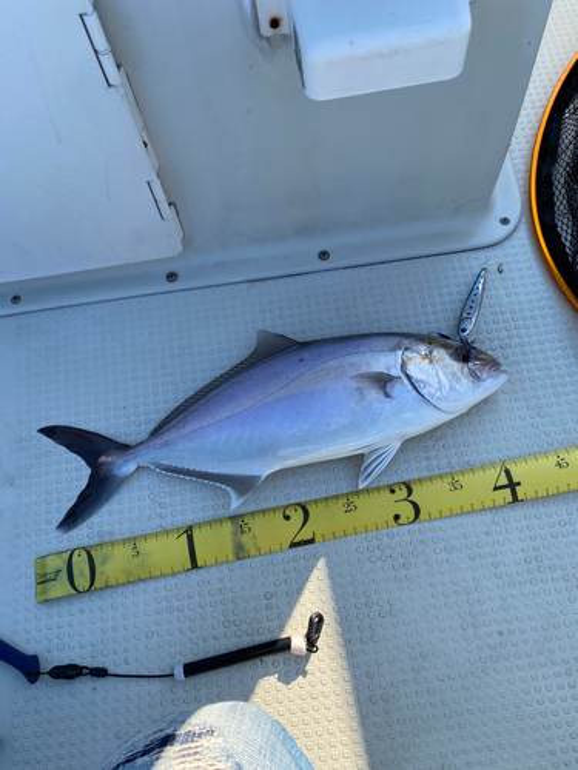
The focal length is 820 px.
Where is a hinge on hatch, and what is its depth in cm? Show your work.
Position in the image: (100, 48)
Endpoints: (88, 14), (116, 85)
Apparent size = sqrt((116 - 88)**2 + (85 - 14)**2) = 76 px
Real size ~ 6.5 cm
Distance = focal length * real size / apparent size = 820 * 6.5 / 76 = 70.1 cm
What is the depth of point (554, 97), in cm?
97.9
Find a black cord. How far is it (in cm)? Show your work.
Position in the image: (93, 672)
Endpoints: (39, 672), (173, 675)
Apparent size = sqrt((173 - 39)**2 + (675 - 672)**2) = 134 px
Real size ~ 13.3 cm
Distance = focal length * real size / apparent size = 820 * 13.3 / 134 = 81.4 cm
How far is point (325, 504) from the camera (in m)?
0.86
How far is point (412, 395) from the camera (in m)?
0.84
